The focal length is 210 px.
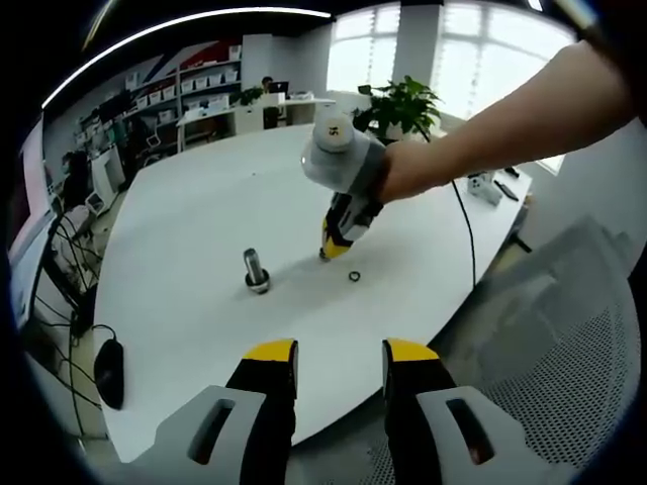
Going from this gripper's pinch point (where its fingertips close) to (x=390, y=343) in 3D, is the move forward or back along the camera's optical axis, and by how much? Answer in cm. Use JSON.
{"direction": "back", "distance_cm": 2.5}

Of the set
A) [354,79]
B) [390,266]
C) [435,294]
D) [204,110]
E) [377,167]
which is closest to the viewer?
[377,167]

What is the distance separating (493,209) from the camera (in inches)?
21.52

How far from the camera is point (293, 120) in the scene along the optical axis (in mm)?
3312

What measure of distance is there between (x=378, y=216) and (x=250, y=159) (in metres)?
0.50

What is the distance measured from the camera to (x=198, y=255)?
322mm

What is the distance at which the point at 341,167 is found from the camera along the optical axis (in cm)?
19.1

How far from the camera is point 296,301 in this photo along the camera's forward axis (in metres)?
0.28

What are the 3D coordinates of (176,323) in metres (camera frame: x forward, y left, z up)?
(0.225, 0.228, -0.109)

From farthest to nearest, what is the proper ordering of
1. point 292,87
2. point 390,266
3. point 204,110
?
point 292,87
point 204,110
point 390,266

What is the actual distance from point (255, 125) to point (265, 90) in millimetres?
1087

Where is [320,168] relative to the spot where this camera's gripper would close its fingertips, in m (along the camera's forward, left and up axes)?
(0.068, 0.013, 0.125)

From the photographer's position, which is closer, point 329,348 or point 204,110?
point 329,348

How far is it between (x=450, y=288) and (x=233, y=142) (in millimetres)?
1007

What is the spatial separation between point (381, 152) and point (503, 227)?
1.677 ft

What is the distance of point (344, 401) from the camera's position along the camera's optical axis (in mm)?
188

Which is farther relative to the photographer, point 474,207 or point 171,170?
point 171,170

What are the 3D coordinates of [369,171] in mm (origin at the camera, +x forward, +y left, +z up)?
(201, -31, 74)

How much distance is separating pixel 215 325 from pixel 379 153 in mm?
286

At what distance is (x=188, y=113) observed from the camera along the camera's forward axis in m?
1.97

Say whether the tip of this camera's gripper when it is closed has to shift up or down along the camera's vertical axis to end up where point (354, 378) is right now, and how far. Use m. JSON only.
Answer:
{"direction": "down", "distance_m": 0.099}

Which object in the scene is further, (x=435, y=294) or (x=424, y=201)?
(x=424, y=201)

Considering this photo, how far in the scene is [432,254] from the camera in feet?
1.21

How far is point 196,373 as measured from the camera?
18.4 cm

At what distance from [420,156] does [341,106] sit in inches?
153.00

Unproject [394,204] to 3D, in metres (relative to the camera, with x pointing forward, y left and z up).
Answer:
(0.483, -0.133, 0.098)

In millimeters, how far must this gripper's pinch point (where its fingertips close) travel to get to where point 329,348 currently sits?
133
